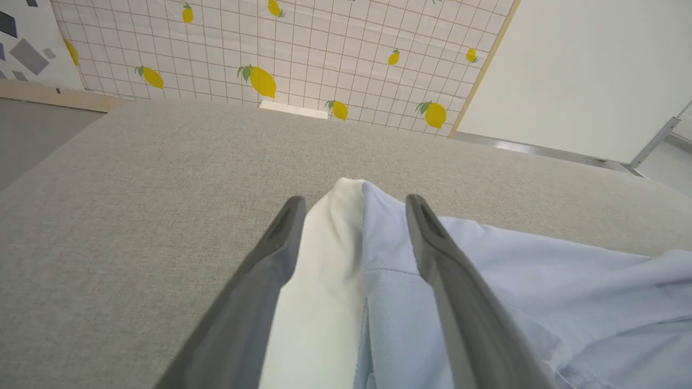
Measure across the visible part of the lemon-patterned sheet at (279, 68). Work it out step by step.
Real span ≈ 127.2 cm
Edges: (79, 68), (480, 68)
Apparent span = 480 − 79 = 401 px
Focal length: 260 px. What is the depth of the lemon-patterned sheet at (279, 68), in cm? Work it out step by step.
Depth = focal length × real span ÷ apparent span = 260 × 127.2 ÷ 401 = 82.5 cm
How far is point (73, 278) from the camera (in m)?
0.162
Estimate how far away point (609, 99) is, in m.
1.089
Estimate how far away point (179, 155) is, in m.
0.273
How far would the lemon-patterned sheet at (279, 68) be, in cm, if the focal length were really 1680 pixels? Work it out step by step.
Depth = focal length × real span ÷ apparent span = 1680 × 127.2 ÷ 401 = 532.9 cm
